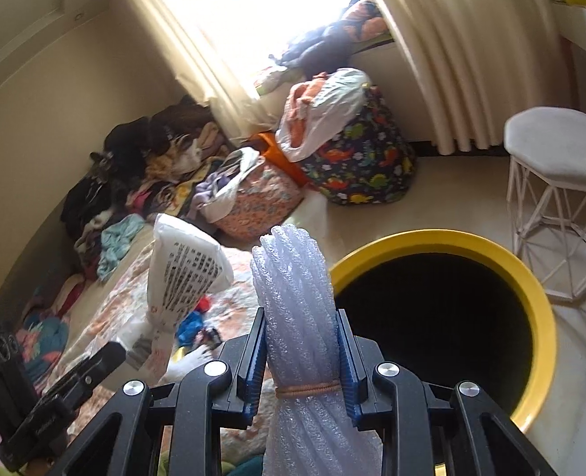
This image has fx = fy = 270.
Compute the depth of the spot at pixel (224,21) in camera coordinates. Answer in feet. 4.5 feet
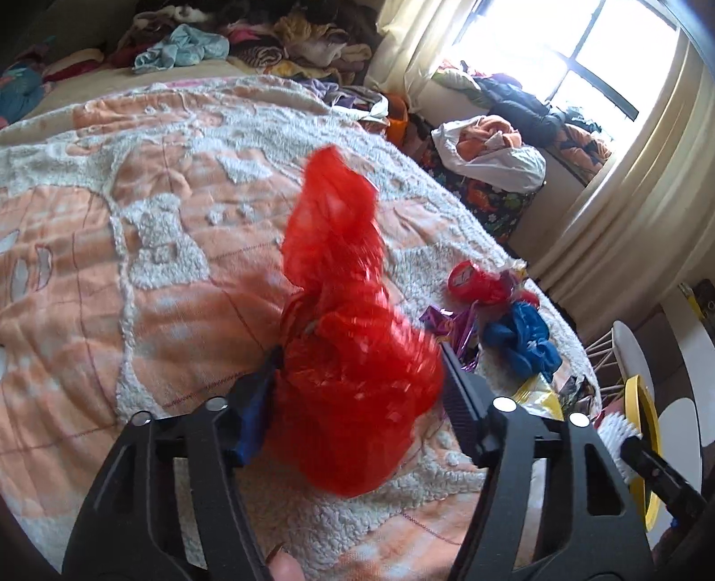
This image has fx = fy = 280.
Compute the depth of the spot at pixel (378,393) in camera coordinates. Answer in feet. 0.3 feet
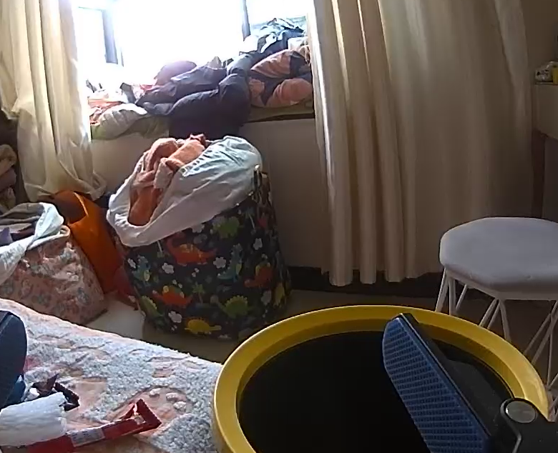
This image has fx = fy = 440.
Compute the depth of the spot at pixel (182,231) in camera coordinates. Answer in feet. 4.0 feet
